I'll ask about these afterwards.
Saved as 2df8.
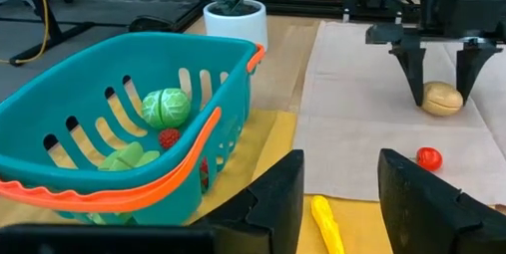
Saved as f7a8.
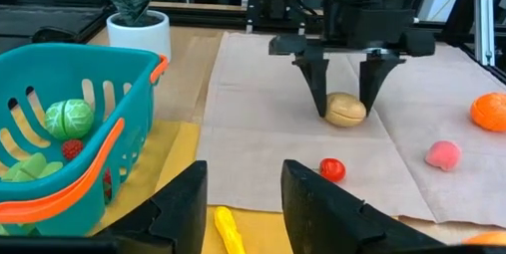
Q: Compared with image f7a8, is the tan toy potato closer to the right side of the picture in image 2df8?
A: yes
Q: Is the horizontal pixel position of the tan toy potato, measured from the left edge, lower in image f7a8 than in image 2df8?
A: yes
